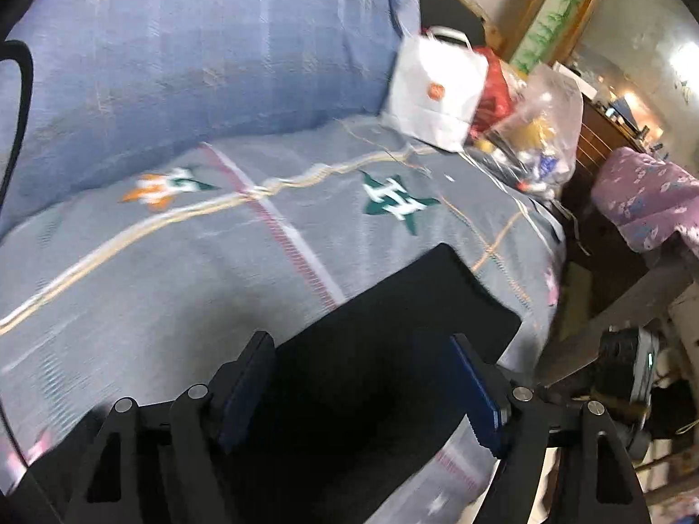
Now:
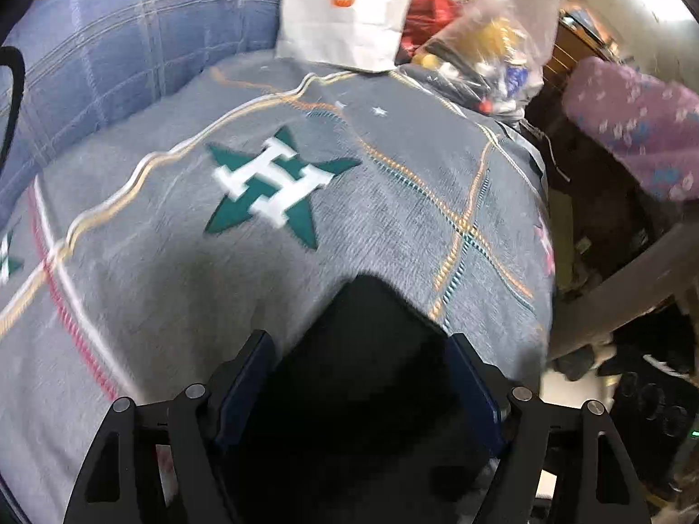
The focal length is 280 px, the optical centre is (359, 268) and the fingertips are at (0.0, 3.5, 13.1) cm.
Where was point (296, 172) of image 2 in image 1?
[407, 200]
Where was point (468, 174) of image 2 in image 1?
[500, 226]
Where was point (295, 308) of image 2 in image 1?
[409, 253]
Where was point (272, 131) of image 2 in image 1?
[392, 175]
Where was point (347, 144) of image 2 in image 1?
[432, 192]
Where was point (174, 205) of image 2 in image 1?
[343, 194]
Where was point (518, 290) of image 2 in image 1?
[521, 296]
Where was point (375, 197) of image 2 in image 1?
[445, 220]
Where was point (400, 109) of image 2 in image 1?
[463, 179]
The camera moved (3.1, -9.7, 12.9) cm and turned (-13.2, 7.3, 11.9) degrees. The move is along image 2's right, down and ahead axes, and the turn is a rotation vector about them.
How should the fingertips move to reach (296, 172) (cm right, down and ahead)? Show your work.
In image 1: (407, 200)
Lens distortion: too large to triangulate
Estimated depth ≈ 16.6 cm
Right of the camera ≈ -3.9 cm
Down from the camera ≈ -6.0 cm
From the fingertips = (right, down, depth) - fingertips = (-3.9, -6.0, 16.6) - (0.0, 3.5, 13.1) = (-3.9, -9.5, 3.5) cm
Would the fingertips close on that exact spot? no
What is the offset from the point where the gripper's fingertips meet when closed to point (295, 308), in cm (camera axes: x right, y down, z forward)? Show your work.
In image 1: (409, 253)
Lens distortion: small
Corrected for the turn = (409, 253) rotated by (13.2, -7.3, -11.9) degrees = (363, 181)
Shift in y = 181 - 308 = -127 px
Pixels from centre = 181 - 268 = -87 px
Depth = (focal length · move down - pixels from centre · move ahead) / shift = (280 · (-9.7) - (-87) · 12.9) / (-127) = (-2716 - (-1122.3)) / (-127) = -1593.7 / (-127) = 12.5 cm
Right of the camera = (x - centre x) · depth / focal length = (295 - 359) · 12.5 / 280 = -2.9 cm
Down from the camera = (y - centre y) · depth / focal length = (308 - 268) · 12.5 / 280 = 1.8 cm
From the fingertips = (right, down, depth) - fingertips = (-2.9, 1.8, 12.5) - (0.0, 3.5, 13.1) = (-2.9, -1.7, -0.6) cm
Would the fingertips close on that exact spot? maybe
